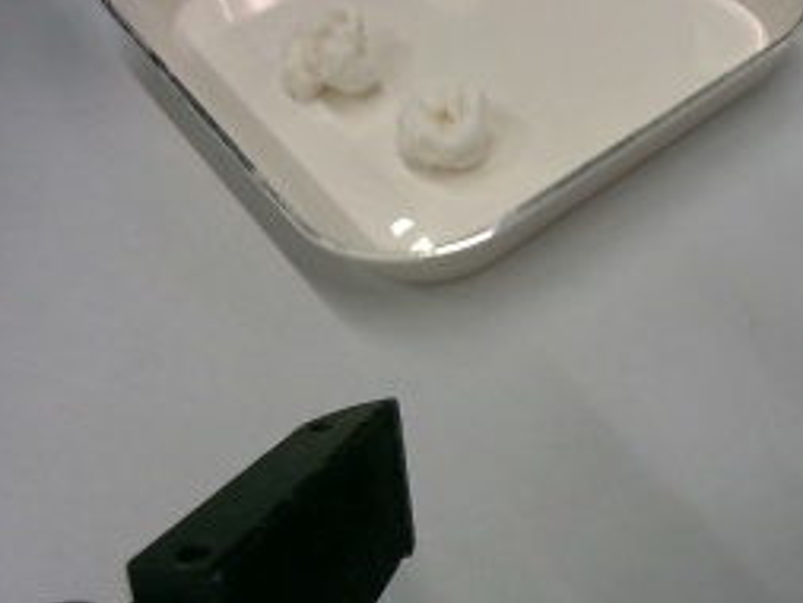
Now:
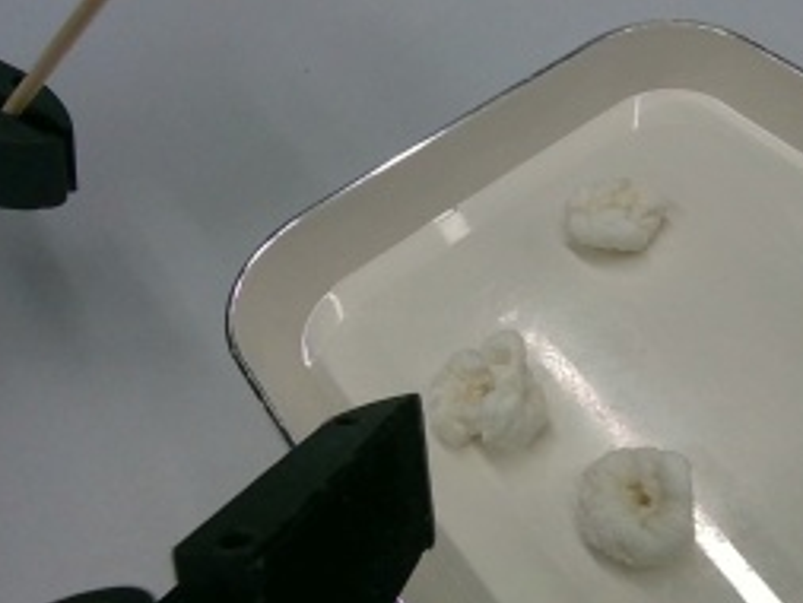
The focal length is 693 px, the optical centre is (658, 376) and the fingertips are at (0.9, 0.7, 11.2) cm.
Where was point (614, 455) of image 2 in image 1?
[427, 92]
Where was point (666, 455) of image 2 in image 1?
[466, 87]
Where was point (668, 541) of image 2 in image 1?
[464, 140]
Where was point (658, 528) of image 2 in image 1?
[457, 132]
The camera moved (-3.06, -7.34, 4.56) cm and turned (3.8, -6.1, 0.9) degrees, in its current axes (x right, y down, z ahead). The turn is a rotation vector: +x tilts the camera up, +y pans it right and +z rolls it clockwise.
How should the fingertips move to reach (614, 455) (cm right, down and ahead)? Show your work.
Match in image 1: (427, 92)
Lens distortion: small
Corrected for the turn = (427, 92) rotated by (-3.8, 6.1, -0.9) degrees = (507, 154)
Shift in y = 154 - 455 = -301 px
Pixels from centre = 154 - 376 = -222 px
Depth = (focal length · move down - pixels from centre · move ahead) / shift = (693 · (-7.34) - (-222) · 4.56) / (-301) = (-5086.62 - (-1012.32)) / (-301) = -4074.3 / (-301) = 13.5 cm
Right of the camera = (x - centre x) · depth / focal length = (614 - 658) · 13.5 / 693 = -0.9 cm
Down from the camera = (y - centre y) · depth / focal length = (455 - 376) · 13.5 / 693 = 1.5 cm
Offset = (right, down, depth) - fingertips = (-0.9, 1.5, 13.5) - (0.9, 0.7, 11.2) = (-1.8, 0.8, 2.3) cm
Between the fingers? no
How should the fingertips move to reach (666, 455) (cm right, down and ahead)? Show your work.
Match in image 1: (466, 87)
Lens distortion: small
Corrected for the turn = (466, 87) rotated by (-3.8, 6.1, -0.9) degrees = (543, 148)
Shift in y = 148 - 455 = -307 px
Pixels from centre = 148 - 376 = -228 px
Depth = (focal length · move down - pixels from centre · move ahead) / shift = (693 · (-7.34) - (-228) · 4.56) / (-307) = (-5086.62 - (-1039.68)) / (-307) = -4046.94 / (-307) = 13.2 cm
Right of the camera = (x - centre x) · depth / focal length = (666 - 658) · 13.2 / 693 = 0.2 cm
Down from the camera = (y - centre y) · depth / focal length = (455 - 376) · 13.2 / 693 = 1.5 cm
Offset = (right, down, depth) - fingertips = (0.2, 1.5, 13.2) - (0.9, 0.7, 11.2) = (-0.7, 0.8, 2.0) cm
Between the fingers? no
